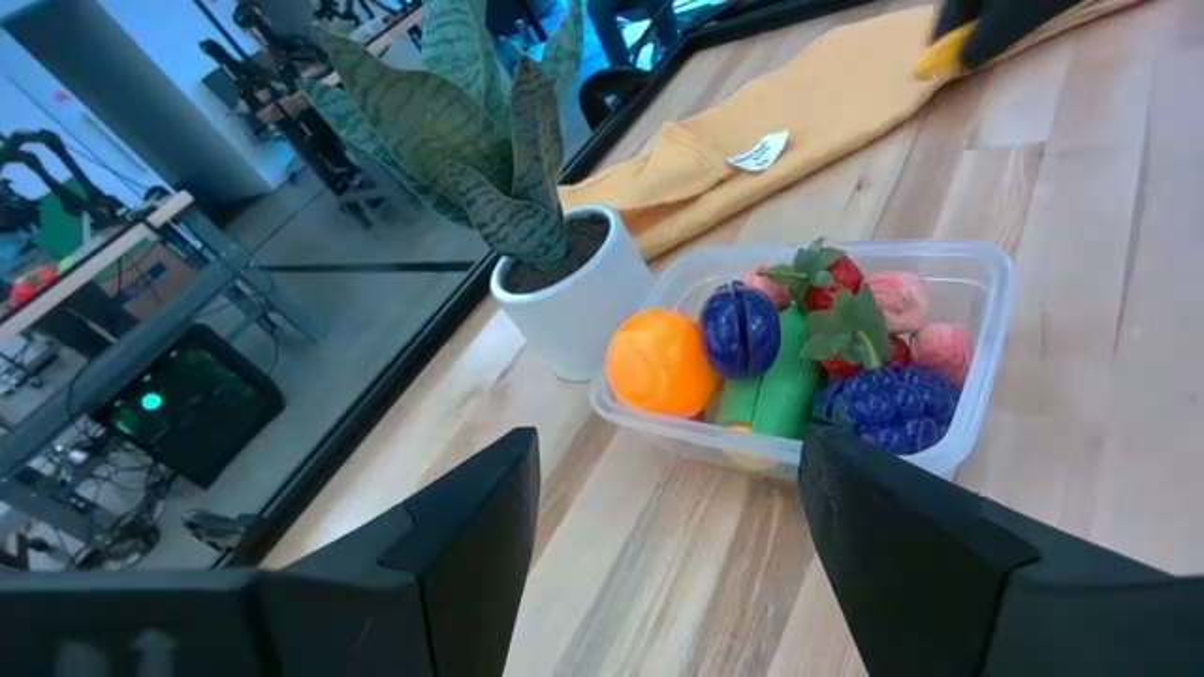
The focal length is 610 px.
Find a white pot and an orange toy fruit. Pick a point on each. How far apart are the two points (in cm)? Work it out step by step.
White pot: pixel (567, 316), depth ≈ 36.7 cm
Orange toy fruit: pixel (663, 377), depth ≈ 27.5 cm
Difference across the image ≈ 5.8 cm
Depth difference = 36.7 - 27.5 = 9.2 cm
Straight-line distance = √(difference across the image² + depth difference²) = √(5.8² + 9.2²) = 10.9 cm
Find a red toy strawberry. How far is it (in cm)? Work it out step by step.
Pixel: (821, 273)
Edges: (792, 294), (847, 258)
Span in the image = √((847 - 792)² + (294 - 258)²) = 66 px
Real span ≈ 2.9 cm
Distance from the camera = focal length × real span / span in the image = 610 × 2.9 / 66 = 26.8 cm
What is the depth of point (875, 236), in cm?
37.2
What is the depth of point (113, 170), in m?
4.59
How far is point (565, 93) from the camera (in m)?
0.33
